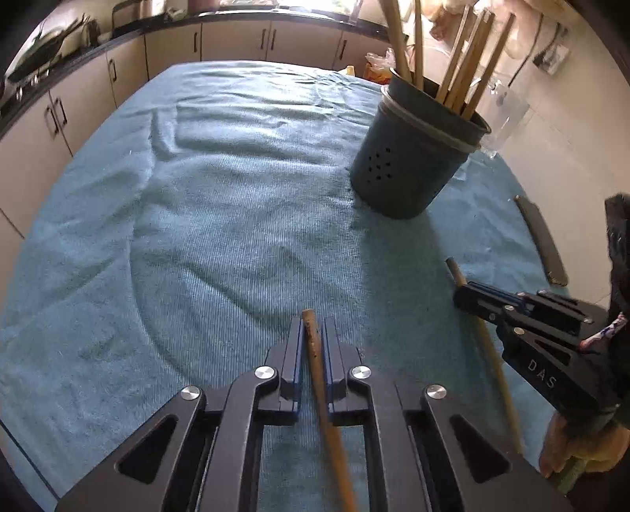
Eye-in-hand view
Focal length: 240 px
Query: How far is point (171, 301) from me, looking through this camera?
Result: Depth: 11.8 centimeters.
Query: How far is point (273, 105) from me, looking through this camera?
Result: Depth: 24.0 centimeters.
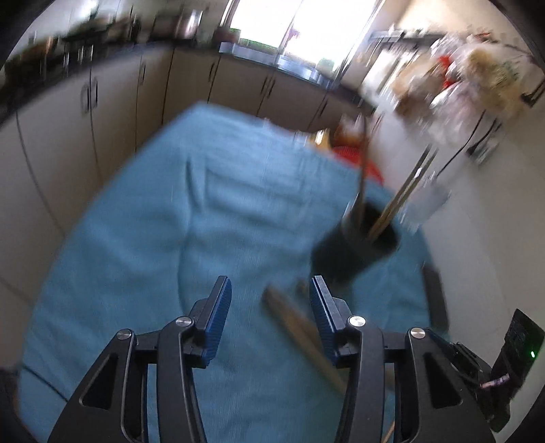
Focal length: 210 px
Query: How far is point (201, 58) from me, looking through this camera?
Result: Depth: 97.3 centimeters.
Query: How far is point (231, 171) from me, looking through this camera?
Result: Depth: 33.8 centimeters.
